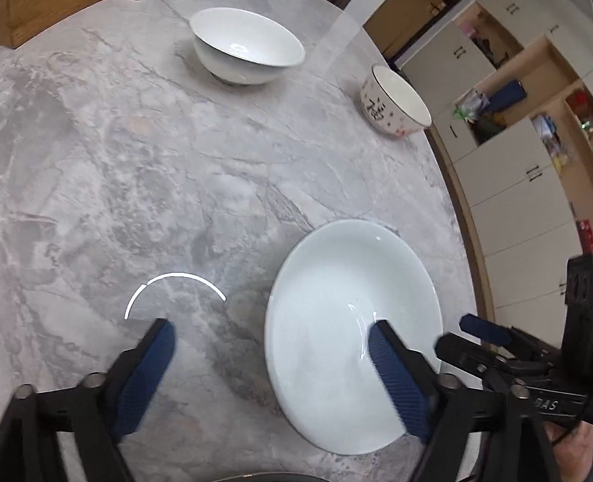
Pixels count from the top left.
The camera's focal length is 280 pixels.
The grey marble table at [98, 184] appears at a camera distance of 17.8 cm.
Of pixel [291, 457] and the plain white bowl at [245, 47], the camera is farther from the plain white bowl at [245, 47].
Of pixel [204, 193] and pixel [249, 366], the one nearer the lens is pixel [249, 366].
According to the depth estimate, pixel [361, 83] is 43.7 cm from the camera.
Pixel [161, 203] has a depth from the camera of 20.1 cm.
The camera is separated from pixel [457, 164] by 247.5 cm.
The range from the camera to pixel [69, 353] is 13.0 cm.
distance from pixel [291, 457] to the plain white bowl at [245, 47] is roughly 44.9 cm
